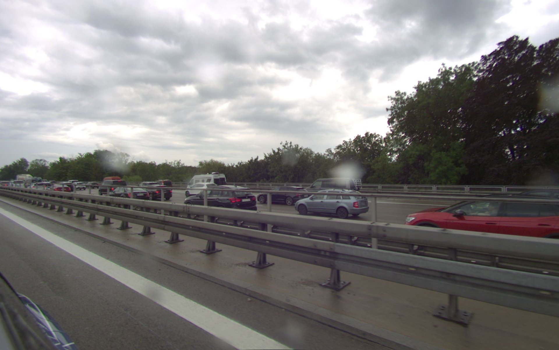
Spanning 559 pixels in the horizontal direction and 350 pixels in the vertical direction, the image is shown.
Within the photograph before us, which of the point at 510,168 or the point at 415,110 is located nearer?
the point at 510,168

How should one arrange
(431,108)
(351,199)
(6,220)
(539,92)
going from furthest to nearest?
(431,108) > (539,92) > (351,199) > (6,220)

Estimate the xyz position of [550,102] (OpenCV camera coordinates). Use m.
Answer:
(28.11, -7.09, 29.65)

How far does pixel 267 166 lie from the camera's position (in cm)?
6387

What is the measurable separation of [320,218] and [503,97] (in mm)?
26364

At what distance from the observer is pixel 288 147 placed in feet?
167

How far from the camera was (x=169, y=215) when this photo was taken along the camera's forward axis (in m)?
12.4

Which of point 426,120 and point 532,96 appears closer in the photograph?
point 532,96

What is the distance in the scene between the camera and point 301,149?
2069 inches

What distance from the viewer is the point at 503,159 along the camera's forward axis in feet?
97.5

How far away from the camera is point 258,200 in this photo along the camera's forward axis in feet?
47.4

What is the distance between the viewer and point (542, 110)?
2888 centimetres

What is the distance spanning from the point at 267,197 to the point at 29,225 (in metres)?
8.08

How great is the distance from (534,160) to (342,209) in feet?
77.2

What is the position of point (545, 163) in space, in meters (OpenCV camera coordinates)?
(24.26, -0.95, 26.11)

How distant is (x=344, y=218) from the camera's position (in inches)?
568

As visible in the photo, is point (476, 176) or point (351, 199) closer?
point (351, 199)

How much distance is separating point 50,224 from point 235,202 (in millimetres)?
6962

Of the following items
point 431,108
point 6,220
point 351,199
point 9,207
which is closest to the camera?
point 6,220

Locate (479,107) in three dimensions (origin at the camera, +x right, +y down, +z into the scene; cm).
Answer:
(2105, -664, 2998)

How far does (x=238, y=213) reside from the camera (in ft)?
45.4

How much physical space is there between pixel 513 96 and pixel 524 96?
182 centimetres

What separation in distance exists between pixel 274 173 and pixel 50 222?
46.3m
